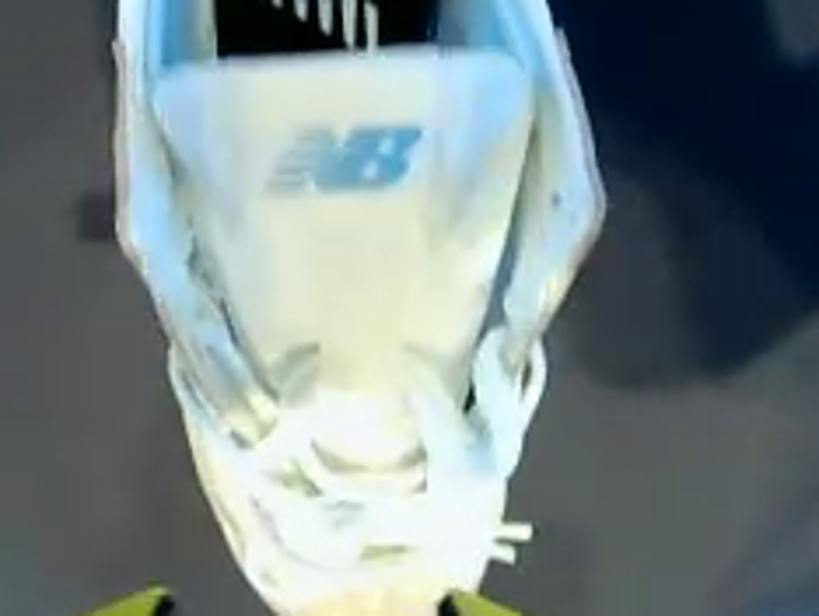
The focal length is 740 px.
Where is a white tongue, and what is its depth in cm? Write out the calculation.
Pixel: (351, 176)
Edges: (196, 239), (510, 218)
Span in pixels = sqrt((510 - 196)**2 + (239 - 218)**2) = 315 px
True span ~ 5.9 cm
Distance from the camera = focal length * true span / span in pixels = 740 * 5.9 / 315 = 13.9 cm
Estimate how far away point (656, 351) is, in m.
0.247
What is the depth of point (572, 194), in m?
0.124
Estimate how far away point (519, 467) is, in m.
0.265
